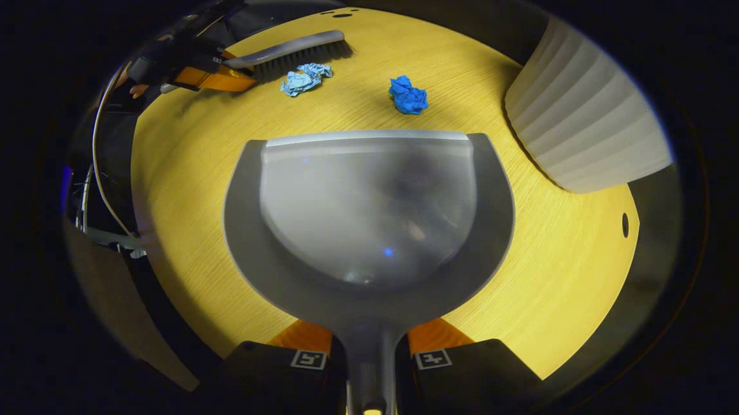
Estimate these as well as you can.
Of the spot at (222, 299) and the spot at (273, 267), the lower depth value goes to the spot at (273, 267).
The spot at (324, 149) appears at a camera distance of 161 millimetres.
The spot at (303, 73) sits 194 millimetres from the camera.
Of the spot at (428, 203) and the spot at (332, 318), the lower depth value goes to the spot at (332, 318).
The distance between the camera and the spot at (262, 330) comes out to 141 millimetres.
